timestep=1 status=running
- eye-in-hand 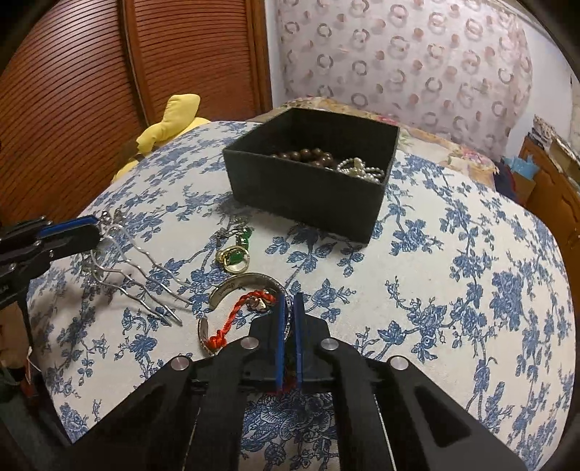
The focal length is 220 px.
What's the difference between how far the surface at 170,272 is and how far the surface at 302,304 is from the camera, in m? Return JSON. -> {"answer_m": 0.050}
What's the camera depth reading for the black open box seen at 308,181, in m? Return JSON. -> {"answer_m": 0.148}
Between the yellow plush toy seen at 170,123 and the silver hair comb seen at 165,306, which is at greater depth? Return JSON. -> {"answer": "yellow plush toy"}
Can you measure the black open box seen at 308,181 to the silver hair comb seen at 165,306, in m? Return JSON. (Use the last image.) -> {"answer_m": 0.135}
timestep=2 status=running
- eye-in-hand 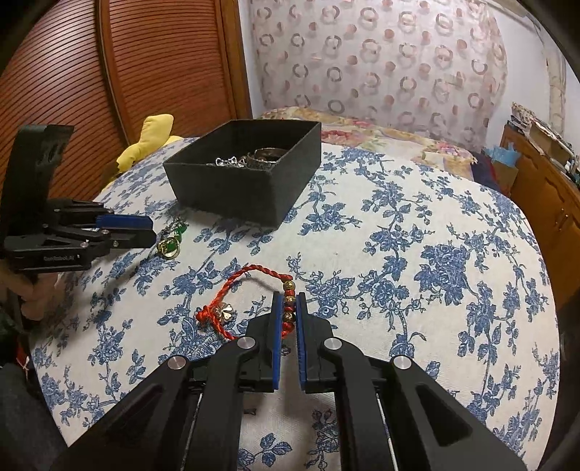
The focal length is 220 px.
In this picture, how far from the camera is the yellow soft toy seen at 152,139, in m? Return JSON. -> {"answer_m": 0.550}
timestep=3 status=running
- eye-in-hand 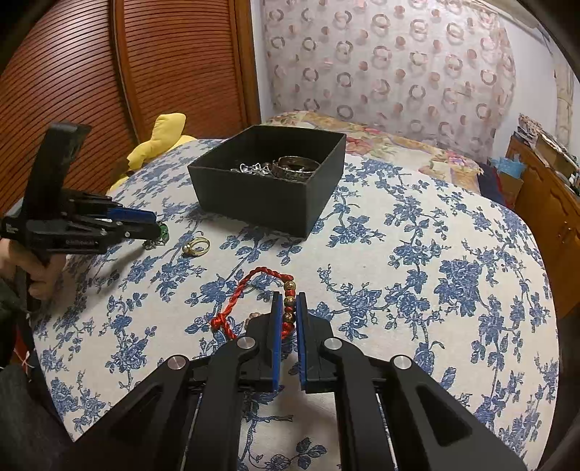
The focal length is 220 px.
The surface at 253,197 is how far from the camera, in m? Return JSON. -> {"answer_m": 0.187}
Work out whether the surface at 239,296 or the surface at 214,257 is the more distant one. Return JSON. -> {"answer": "surface at 214,257"}
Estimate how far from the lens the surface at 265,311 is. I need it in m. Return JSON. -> {"answer_m": 0.152}
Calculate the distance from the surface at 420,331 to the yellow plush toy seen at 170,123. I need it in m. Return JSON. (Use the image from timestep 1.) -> {"answer_m": 0.699}
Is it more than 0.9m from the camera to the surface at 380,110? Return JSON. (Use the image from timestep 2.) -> {"answer": true}
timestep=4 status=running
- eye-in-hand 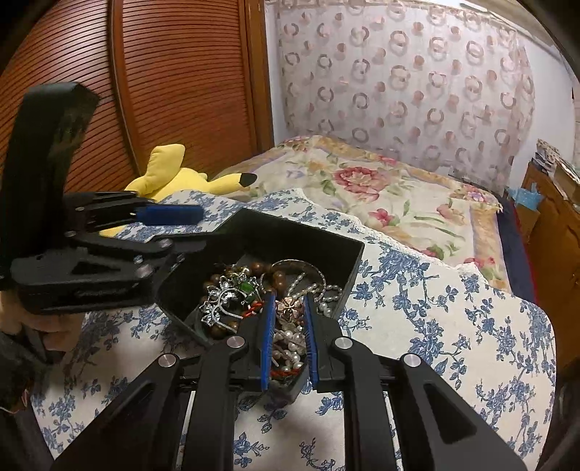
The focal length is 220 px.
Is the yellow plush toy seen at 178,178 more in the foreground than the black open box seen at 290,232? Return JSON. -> {"answer": false}
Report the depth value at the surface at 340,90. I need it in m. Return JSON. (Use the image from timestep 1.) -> {"answer_m": 1.643}
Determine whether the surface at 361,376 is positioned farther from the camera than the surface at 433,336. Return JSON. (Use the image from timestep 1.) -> {"answer": false}
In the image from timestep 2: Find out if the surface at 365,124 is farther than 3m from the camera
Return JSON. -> {"answer": false}
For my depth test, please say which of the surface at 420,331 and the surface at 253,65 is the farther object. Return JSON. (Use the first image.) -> {"answer": "surface at 253,65"}
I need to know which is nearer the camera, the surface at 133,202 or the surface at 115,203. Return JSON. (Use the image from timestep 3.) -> {"answer": "surface at 115,203"}
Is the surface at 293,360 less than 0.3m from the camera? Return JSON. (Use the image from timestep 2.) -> {"answer": true}
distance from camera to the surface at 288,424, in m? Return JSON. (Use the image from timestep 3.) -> {"answer_m": 0.097}
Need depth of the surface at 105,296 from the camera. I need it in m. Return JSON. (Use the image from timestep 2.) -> {"answer_m": 0.154}
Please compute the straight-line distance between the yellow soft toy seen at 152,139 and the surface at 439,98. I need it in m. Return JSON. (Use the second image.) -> {"answer_m": 2.013}
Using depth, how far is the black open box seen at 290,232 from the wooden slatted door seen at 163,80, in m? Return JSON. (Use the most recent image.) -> {"answer_m": 0.900}
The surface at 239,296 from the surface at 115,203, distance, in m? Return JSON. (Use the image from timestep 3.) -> {"answer_m": 0.185}
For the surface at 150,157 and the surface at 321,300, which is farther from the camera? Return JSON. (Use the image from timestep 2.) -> {"answer": "surface at 150,157"}
